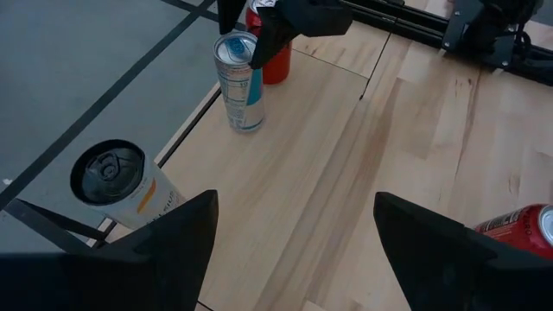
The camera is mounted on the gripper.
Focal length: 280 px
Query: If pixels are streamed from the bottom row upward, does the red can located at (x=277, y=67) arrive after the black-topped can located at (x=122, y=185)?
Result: Yes
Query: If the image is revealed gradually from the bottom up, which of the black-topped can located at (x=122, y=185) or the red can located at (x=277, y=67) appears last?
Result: The red can
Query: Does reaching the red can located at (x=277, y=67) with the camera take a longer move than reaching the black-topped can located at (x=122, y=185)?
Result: Yes
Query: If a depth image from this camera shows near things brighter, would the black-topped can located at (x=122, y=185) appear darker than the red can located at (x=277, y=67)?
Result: No
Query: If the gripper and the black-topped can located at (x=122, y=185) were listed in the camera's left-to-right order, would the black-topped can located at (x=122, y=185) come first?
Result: Yes
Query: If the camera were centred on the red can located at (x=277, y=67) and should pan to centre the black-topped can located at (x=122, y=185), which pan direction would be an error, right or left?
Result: Right
